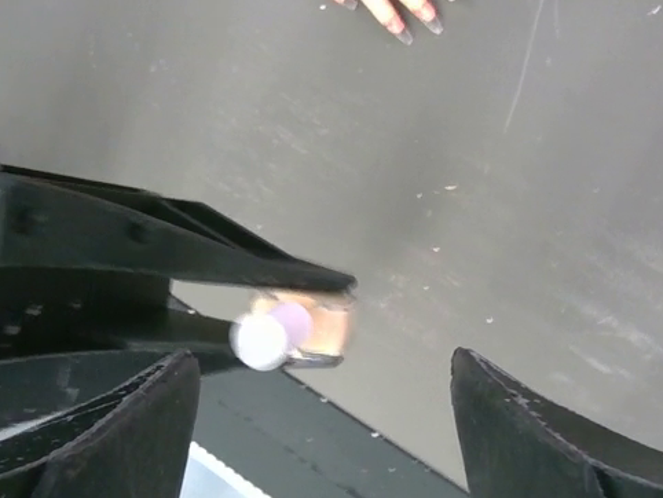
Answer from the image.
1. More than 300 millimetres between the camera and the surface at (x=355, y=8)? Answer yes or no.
Yes.
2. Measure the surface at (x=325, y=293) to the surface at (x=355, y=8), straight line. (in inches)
Approximately 12.4 inches.
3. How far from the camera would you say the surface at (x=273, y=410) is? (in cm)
Approximately 48.2 centimetres.
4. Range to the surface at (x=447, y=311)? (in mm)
Approximately 427 millimetres.
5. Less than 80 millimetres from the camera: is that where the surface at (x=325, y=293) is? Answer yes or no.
No.
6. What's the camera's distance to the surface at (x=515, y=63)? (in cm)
Approximately 39.8 centimetres.
